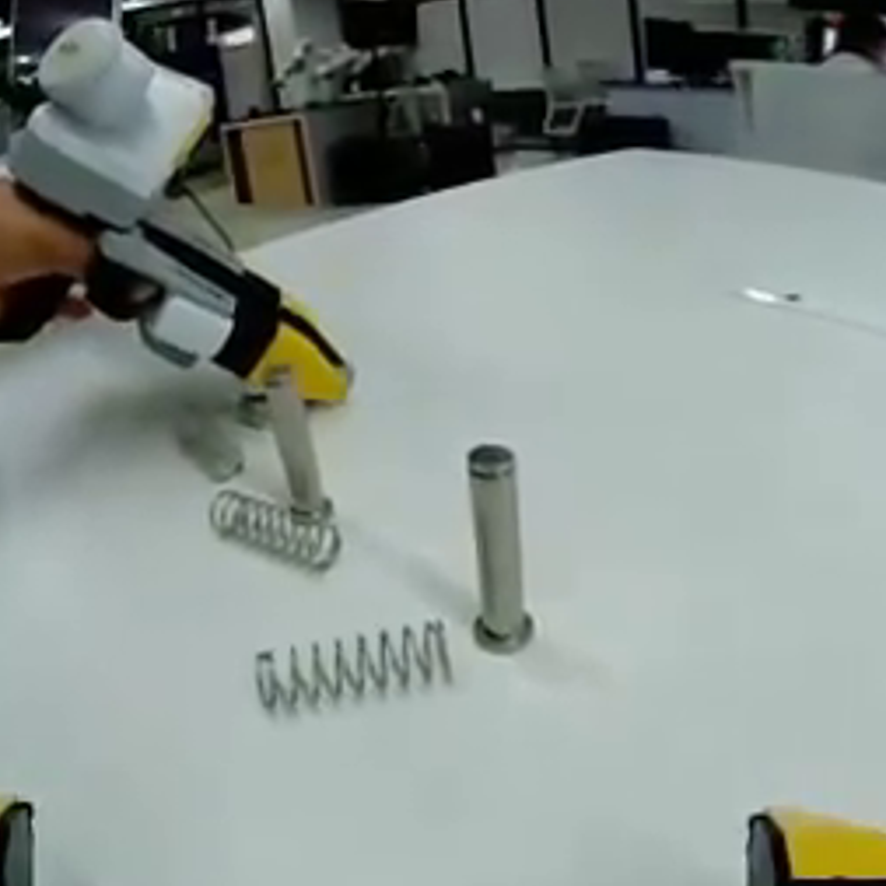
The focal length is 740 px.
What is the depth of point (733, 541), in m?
0.223
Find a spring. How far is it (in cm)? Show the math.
Position in the image: (327, 674)
Endpoints: (256, 687), (445, 652)
Apparent size = √((445 - 256)² + (687 - 652)²) = 192 px
Actual size ≈ 5.4 cm
Distance = focal length · actual size / apparent size = 740 · 5.4 / 192 = 20.8 cm
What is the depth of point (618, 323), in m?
0.395
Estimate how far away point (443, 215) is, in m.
0.703
